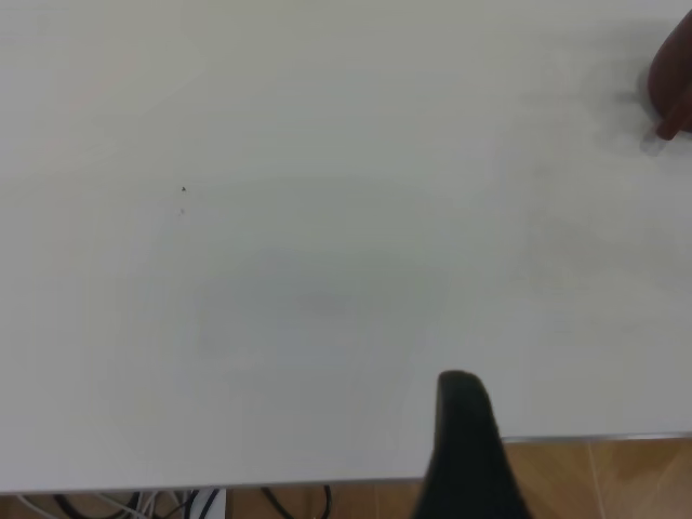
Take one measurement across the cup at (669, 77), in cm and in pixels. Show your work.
Physical size ≈ 8.1 cm
Edge pixels: (669, 36), (669, 140)
Apparent size = 140 - 36 = 104 px
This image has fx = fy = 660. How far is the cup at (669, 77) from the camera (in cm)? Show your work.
Depth = focal length · physical size / apparent size = 660 · 8.1 / 104 = 51.4 cm
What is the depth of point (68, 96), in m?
0.575
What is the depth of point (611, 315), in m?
0.501
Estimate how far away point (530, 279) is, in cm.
51.2
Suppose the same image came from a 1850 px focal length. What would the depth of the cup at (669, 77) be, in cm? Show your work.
Depth = focal length · physical size / apparent size = 1850 · 8.1 / 104 = 144.1 cm
